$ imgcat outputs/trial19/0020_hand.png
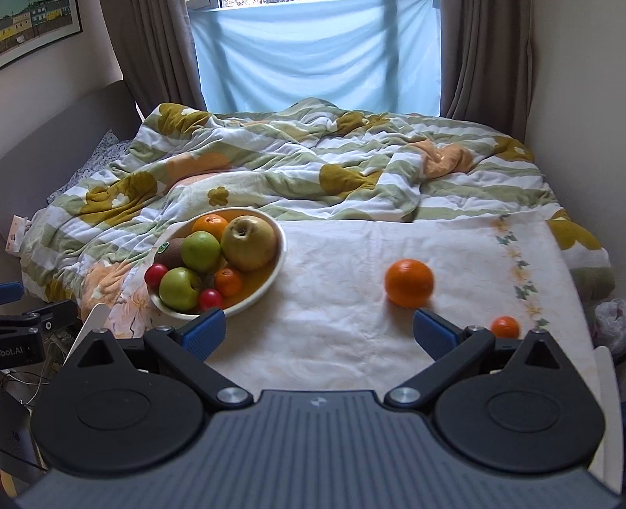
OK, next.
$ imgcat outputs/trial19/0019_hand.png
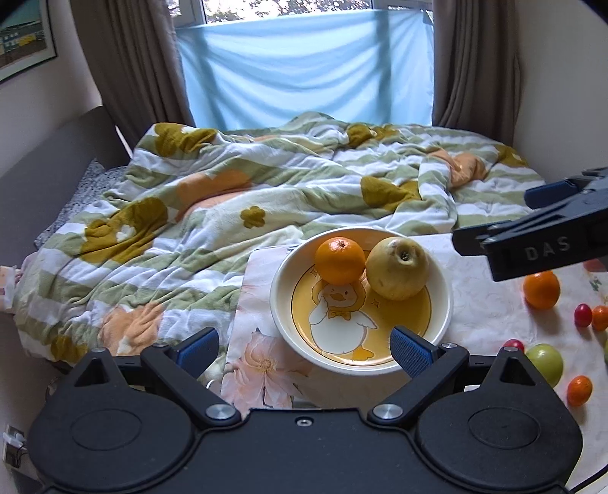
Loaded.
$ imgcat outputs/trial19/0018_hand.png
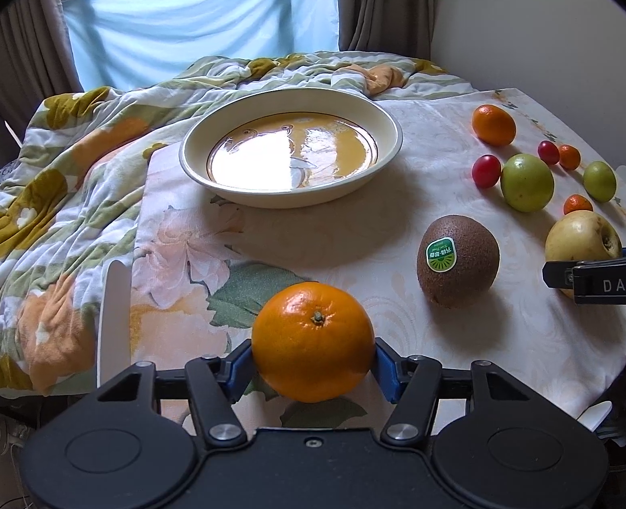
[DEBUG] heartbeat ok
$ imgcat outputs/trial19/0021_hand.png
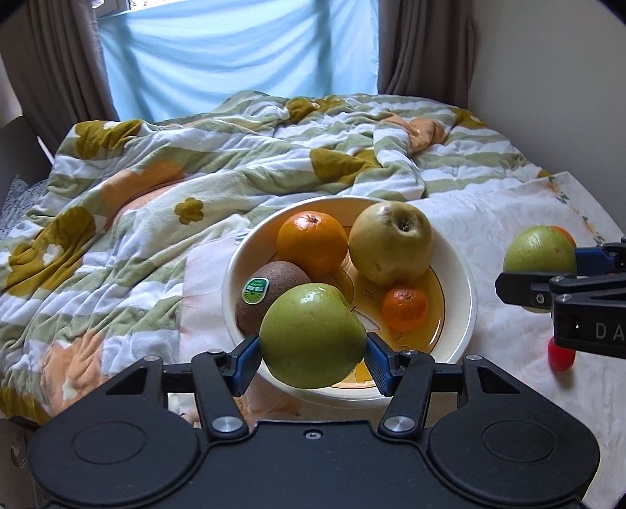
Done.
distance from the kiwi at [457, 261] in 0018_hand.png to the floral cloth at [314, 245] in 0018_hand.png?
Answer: 9.6 cm
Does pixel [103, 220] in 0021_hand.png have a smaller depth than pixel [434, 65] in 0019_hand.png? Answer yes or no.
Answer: Yes
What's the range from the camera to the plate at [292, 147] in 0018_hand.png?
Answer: 27.2 cm
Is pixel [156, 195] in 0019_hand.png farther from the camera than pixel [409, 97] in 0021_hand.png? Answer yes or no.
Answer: No
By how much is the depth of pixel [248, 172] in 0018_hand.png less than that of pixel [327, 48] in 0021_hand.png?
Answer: 82.8 cm
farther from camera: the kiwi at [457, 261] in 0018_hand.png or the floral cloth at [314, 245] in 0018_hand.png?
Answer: The floral cloth
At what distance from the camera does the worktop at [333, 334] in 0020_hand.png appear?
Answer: 30.6 cm
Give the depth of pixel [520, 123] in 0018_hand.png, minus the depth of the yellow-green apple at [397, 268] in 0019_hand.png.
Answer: 7.6 cm
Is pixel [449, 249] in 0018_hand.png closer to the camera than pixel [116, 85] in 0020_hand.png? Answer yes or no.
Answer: Yes
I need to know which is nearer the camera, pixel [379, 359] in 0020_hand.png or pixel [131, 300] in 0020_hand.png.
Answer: Pixel [379, 359] in 0020_hand.png
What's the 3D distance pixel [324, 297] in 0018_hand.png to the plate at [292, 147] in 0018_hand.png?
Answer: 19.2 cm
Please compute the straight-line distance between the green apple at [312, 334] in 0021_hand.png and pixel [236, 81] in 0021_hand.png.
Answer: 139.3 cm
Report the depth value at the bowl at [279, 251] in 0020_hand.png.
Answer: 36.2 cm
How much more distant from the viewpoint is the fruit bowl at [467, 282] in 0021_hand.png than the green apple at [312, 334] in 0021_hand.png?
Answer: 8.7 cm
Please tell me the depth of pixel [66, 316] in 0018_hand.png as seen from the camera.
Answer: 38.6 cm
